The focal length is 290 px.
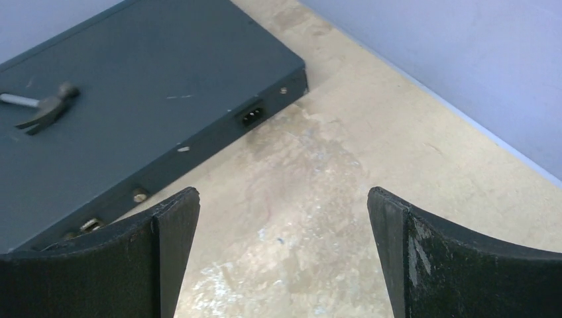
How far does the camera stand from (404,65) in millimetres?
327

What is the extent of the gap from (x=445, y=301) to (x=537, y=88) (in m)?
0.229

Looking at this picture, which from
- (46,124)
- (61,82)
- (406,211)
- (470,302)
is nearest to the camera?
(470,302)

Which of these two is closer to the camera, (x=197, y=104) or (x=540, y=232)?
(x=540, y=232)

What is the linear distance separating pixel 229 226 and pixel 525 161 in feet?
0.870

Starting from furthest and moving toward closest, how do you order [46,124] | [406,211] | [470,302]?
[46,124], [406,211], [470,302]

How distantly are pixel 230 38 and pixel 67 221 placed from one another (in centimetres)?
24.0

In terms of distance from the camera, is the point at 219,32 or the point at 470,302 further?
the point at 219,32

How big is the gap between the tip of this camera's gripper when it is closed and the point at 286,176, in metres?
0.123

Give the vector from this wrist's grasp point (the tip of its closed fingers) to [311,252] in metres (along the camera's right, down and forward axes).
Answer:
(0.023, 0.057, 0.086)

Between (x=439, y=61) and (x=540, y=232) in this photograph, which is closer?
(x=540, y=232)

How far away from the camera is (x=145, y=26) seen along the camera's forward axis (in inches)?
14.11

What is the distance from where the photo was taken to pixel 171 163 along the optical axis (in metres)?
0.267

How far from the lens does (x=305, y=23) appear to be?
1.240 ft

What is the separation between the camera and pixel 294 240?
243 mm

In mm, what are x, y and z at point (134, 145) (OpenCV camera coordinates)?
(-141, -17, 265)

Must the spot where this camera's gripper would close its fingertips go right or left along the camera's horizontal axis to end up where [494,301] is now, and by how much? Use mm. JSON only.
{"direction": "right", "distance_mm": 46}

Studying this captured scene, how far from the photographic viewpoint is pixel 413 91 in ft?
0.988

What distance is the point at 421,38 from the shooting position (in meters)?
0.286

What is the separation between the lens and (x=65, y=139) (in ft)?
0.927

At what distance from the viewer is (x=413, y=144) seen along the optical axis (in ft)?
0.885

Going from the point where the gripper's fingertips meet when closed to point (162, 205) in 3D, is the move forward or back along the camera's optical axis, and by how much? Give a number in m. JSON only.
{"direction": "back", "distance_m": 0.035}

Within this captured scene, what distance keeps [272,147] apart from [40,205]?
211mm

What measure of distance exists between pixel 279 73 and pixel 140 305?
237 millimetres

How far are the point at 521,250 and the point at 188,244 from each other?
4.82 inches

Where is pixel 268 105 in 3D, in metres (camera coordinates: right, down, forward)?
(-0.018, -0.059, 0.292)

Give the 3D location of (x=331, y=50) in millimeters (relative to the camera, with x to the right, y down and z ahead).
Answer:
(55, -137, 347)
